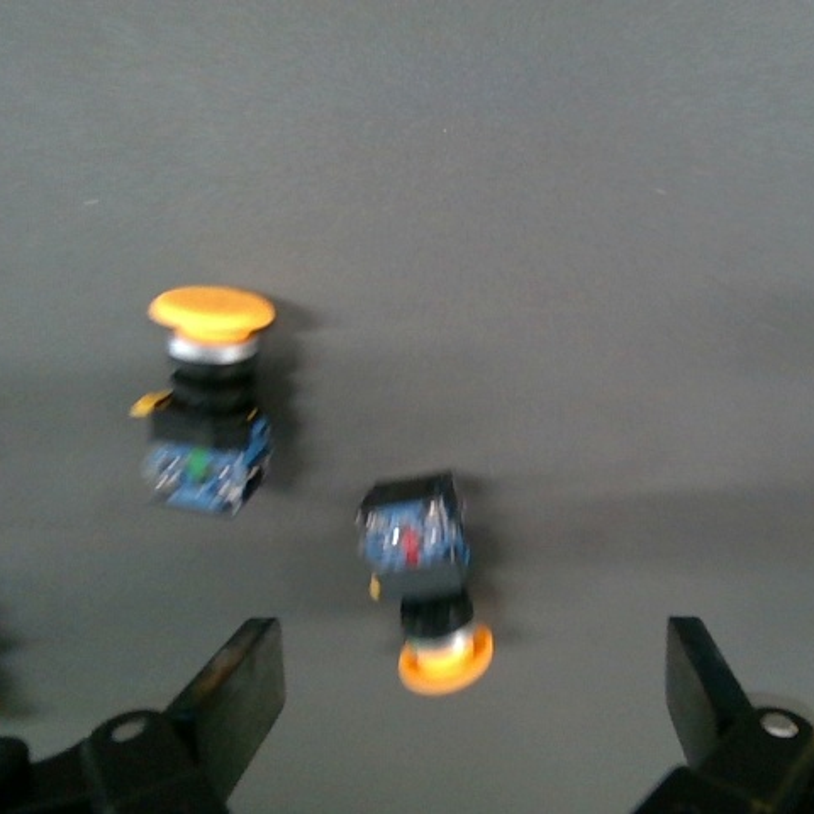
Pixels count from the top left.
Query: How much length does the yellow button at (207,314) have?
A. 1.2 centimetres B. 4.0 centimetres C. 2.2 centimetres D. 7.4 centimetres
Result: B. 4.0 centimetres
